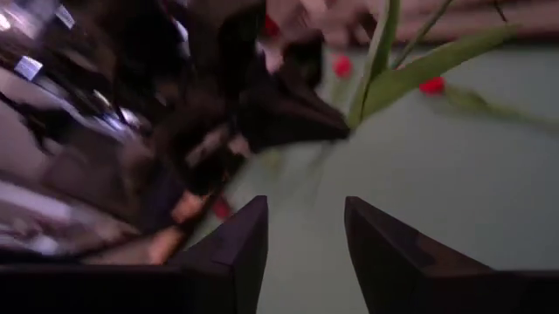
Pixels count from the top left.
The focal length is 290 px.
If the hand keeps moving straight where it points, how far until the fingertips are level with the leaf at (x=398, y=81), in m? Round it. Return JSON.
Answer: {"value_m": 0.08}
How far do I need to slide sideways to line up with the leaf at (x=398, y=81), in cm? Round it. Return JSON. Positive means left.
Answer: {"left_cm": -6}
